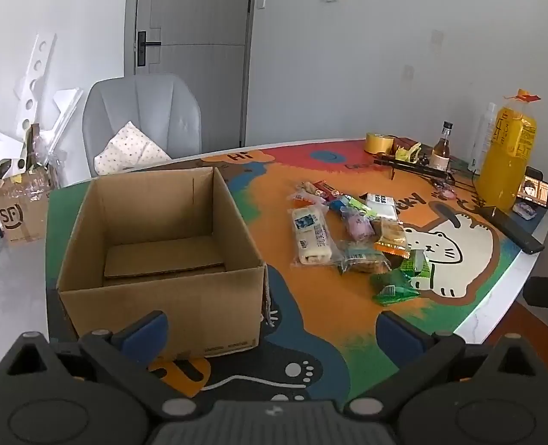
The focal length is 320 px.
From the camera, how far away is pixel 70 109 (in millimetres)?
1495

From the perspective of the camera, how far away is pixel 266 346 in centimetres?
28.6

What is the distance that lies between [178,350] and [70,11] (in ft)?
6.753

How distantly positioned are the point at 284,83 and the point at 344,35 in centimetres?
57.1

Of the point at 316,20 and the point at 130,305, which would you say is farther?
the point at 316,20

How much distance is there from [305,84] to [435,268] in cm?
151.0

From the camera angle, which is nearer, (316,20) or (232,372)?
(232,372)

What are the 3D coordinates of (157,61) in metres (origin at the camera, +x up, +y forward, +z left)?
(1.043, 1.773, 0.747)

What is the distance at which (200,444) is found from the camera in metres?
0.045

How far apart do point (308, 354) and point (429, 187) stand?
56.6 cm

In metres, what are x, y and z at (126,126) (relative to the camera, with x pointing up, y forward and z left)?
(0.371, 1.082, 0.557)

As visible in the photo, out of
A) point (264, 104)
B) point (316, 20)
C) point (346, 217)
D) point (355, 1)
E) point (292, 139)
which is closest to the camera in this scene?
point (346, 217)

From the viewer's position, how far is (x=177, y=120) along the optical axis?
1.186 m

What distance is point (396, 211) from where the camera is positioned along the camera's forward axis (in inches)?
21.95

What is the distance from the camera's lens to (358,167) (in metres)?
0.743

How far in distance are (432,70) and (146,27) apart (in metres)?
1.653

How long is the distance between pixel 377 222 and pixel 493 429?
45.6 centimetres

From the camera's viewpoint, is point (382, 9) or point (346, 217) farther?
point (382, 9)

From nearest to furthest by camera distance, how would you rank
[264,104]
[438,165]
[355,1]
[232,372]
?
[232,372] < [438,165] < [355,1] < [264,104]

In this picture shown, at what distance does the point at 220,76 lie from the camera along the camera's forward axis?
81.21 inches

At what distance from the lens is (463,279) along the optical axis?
0.395 metres

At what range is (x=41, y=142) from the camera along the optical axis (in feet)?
4.641

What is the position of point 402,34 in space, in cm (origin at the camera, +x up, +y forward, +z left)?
(77.5, 106.6, -52.5)
